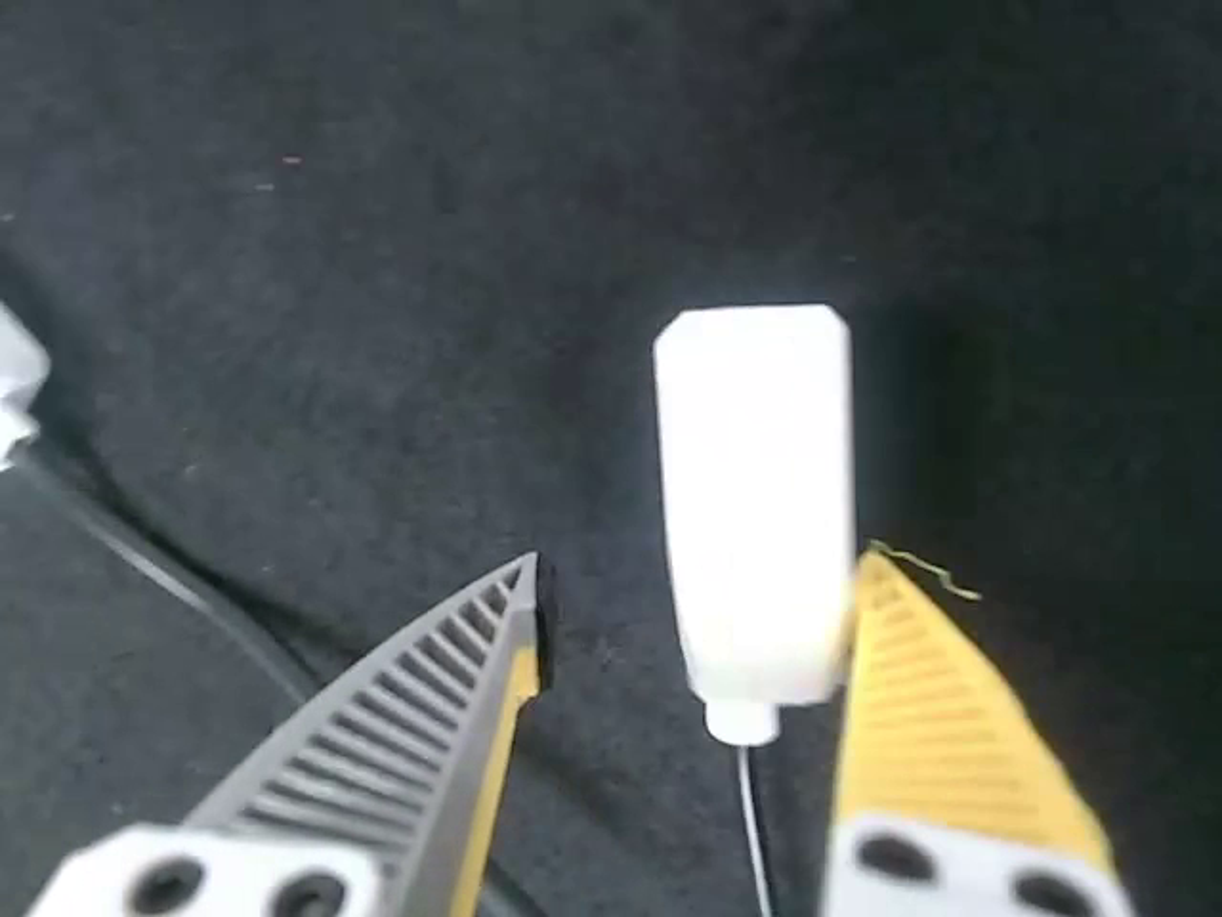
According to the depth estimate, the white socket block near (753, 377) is 10.4cm from the camera.
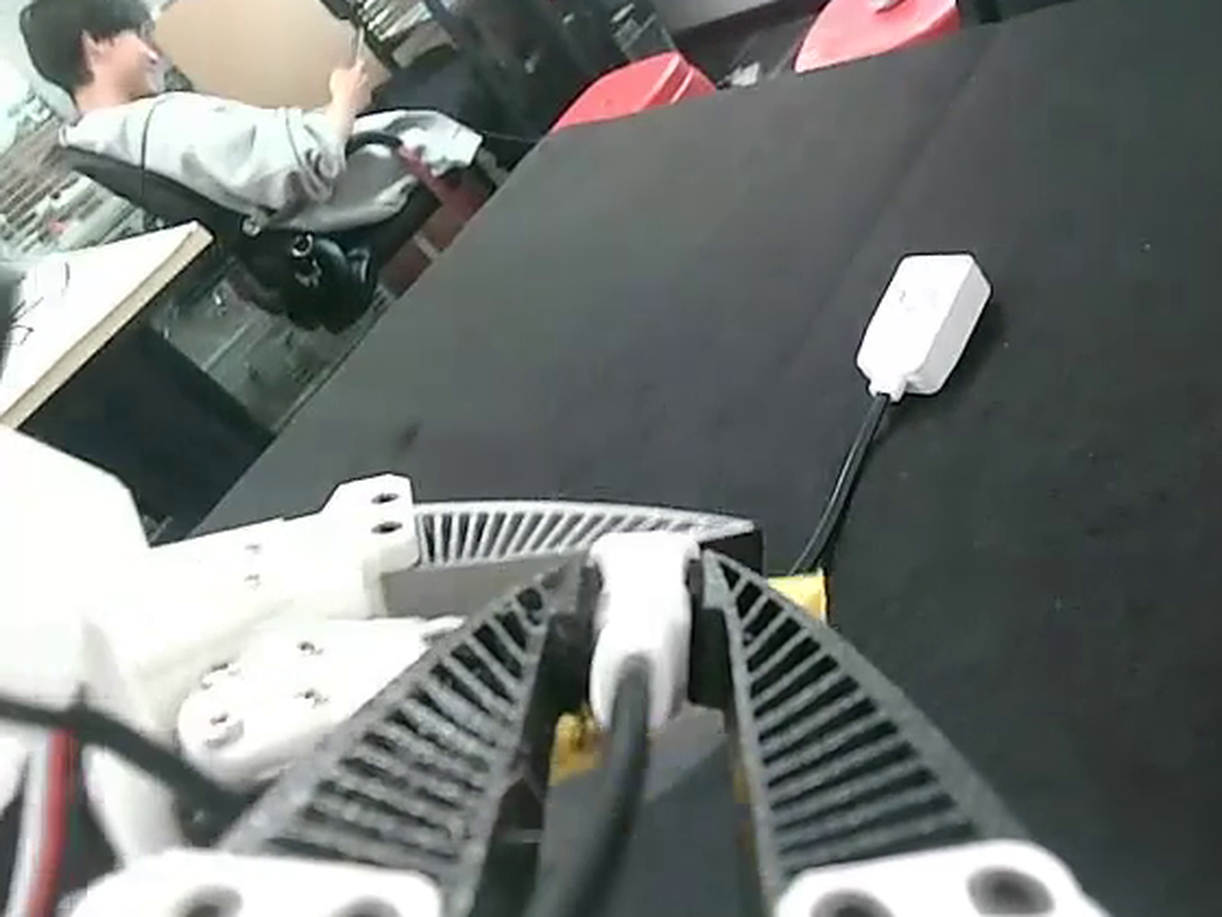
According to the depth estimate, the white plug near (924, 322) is 33.6cm from the camera.
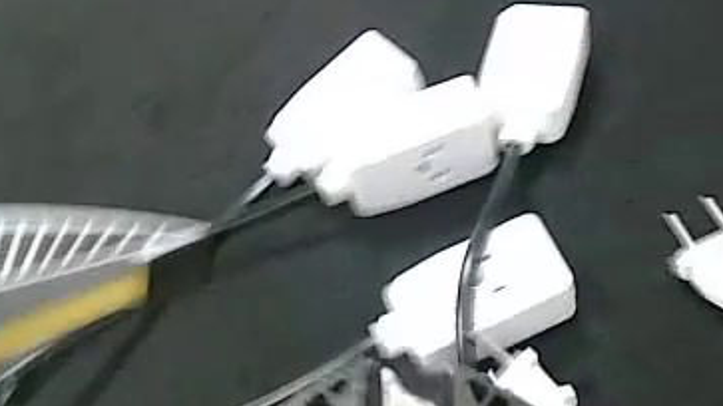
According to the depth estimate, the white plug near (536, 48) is 29.4cm from the camera.
